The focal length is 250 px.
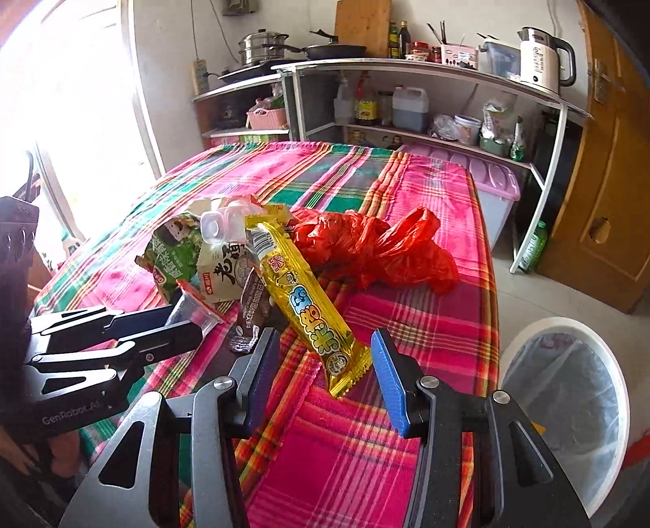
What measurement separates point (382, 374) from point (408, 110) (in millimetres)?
1158

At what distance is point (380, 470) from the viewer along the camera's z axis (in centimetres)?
9.5

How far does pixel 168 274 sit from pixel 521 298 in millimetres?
1057

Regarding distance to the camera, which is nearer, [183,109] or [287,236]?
[287,236]

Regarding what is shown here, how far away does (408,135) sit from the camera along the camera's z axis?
96.5cm

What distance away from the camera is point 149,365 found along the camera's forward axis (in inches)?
5.63

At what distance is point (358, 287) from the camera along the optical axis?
183 millimetres

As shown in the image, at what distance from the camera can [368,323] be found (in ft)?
0.53

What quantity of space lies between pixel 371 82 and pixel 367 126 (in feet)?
0.78

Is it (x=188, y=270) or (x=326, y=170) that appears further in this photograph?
(x=326, y=170)

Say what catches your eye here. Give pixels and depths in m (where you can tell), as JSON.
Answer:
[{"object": "clear liner", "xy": [569, 390]}, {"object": "kettle", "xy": [540, 61]}, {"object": "long yellow snack wrapper", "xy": [309, 309], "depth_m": 0.133}, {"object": "crumpled red plastic bag", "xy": [378, 248], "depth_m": 0.153}, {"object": "lilac storage box", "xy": [496, 183], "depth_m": 0.724}, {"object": "dark wrapper", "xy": [248, 321], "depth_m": 0.152}]

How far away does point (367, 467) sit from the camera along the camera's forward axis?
9.7 centimetres

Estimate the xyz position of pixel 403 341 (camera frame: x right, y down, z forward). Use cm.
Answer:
(5.0, 4.3, 14.9)

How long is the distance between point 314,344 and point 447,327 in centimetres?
9.2

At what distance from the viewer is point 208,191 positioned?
0.34 metres

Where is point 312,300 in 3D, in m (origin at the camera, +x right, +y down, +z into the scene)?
(-0.006, 0.014, 0.134)

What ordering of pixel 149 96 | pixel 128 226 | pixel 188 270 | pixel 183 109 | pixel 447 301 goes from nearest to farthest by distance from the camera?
pixel 447 301 → pixel 188 270 → pixel 128 226 → pixel 149 96 → pixel 183 109

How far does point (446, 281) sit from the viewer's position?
0.543 ft
